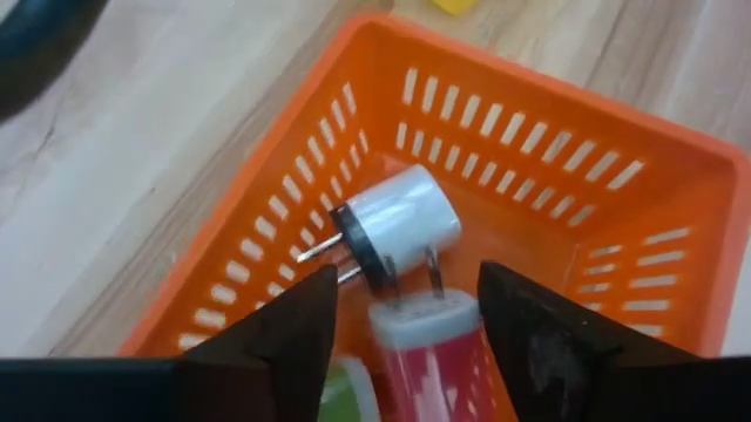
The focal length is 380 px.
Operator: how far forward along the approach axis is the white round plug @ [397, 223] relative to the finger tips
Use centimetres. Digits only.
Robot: 1.0
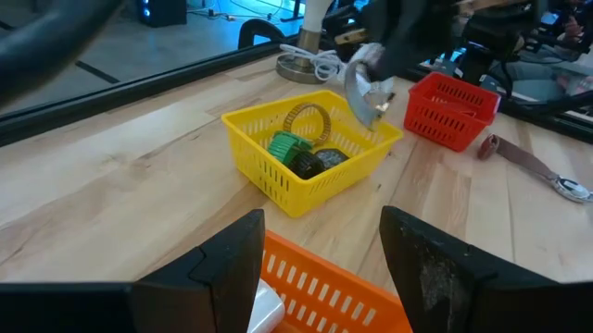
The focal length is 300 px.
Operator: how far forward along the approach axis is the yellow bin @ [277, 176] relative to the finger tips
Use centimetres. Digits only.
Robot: 13.1
